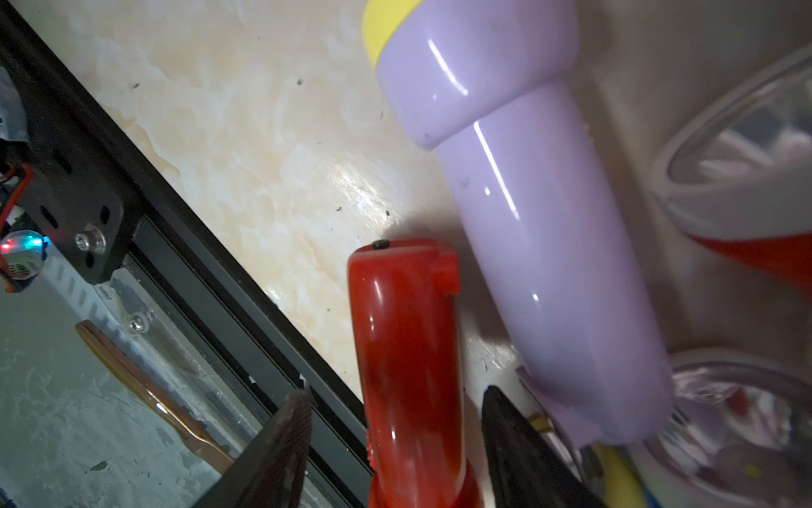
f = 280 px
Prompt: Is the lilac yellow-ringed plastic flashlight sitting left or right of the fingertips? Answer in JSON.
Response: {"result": "right"}

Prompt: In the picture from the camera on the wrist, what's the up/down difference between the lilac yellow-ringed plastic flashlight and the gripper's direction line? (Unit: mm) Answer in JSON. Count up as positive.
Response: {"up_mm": 93}

